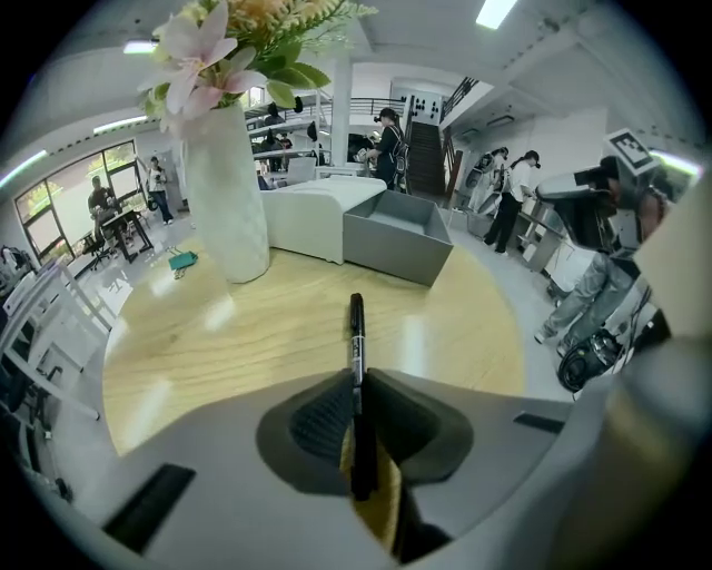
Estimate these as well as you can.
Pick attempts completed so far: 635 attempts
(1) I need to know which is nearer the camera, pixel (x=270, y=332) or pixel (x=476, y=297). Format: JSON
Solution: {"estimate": "pixel (x=270, y=332)"}
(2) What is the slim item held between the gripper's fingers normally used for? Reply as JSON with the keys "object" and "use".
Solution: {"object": "black pen or marker", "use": "writing or marking"}
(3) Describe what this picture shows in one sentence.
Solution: A gripper holds a black pen over a round wooden table with a vase of flowers and a grey open-topped container on it, while several people stand in a large room behind.
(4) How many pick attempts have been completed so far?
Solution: 635 attempts
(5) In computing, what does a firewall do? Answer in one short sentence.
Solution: A firewall filters network traffic to block unwanted connections.
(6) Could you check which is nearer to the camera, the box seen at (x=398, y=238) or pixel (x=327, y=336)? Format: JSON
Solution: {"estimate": "pixel (x=327, y=336)"}
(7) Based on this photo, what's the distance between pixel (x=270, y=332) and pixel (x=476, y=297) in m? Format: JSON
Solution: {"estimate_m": 0.227}
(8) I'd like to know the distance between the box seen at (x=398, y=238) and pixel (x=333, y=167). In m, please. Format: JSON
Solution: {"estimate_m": 2.271}
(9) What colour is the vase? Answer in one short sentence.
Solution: The vase is white.
